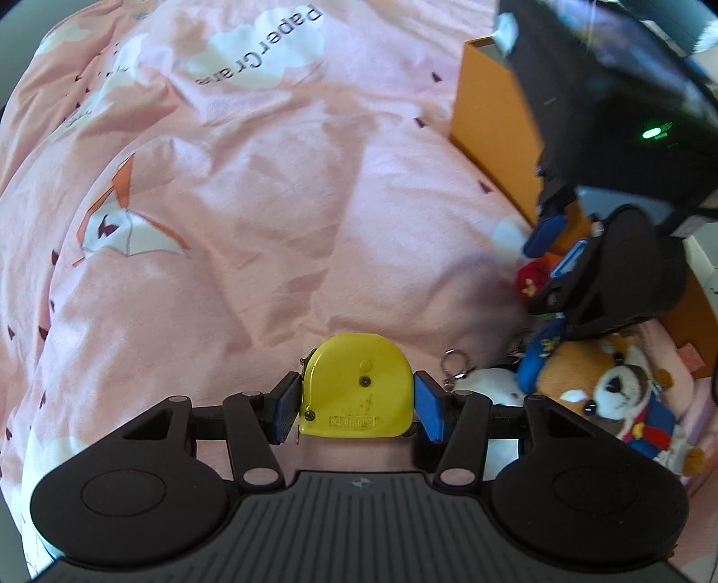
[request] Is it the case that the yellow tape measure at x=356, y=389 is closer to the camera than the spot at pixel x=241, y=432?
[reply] No.
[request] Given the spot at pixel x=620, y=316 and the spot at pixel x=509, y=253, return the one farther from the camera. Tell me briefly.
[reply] My answer is the spot at pixel x=509, y=253.
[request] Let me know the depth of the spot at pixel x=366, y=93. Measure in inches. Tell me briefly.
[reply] Around 13 inches.
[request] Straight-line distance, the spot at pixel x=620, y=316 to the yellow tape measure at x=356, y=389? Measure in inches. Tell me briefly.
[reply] About 5 inches apart.
